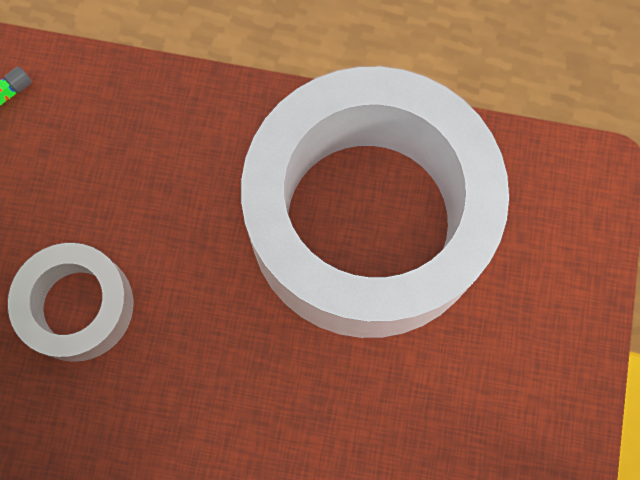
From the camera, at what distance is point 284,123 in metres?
0.343

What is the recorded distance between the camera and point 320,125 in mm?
349

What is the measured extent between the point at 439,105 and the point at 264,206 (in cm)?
8.7

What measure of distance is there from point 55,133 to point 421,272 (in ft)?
0.636

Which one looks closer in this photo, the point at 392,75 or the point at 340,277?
the point at 340,277

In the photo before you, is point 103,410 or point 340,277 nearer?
point 340,277

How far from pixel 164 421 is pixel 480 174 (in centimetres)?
17.5

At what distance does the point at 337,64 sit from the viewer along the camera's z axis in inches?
48.86

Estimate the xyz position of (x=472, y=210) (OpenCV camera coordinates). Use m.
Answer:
(0.063, -0.012, 0.334)

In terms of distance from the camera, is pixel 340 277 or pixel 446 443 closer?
pixel 340 277

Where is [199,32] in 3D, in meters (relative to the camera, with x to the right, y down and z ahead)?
(-0.188, -0.323, 1.254)

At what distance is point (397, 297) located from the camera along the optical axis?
1.063ft

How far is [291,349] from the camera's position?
0.367 m

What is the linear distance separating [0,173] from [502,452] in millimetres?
268

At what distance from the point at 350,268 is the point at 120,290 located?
0.105 meters

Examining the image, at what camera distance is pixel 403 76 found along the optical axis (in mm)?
349

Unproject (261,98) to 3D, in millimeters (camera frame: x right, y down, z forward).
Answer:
(-29, -70, 398)

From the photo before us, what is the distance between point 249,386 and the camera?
36.2 cm

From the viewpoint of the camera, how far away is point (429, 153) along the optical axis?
369mm

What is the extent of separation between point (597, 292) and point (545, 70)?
36.92 inches

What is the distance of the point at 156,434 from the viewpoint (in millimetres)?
357
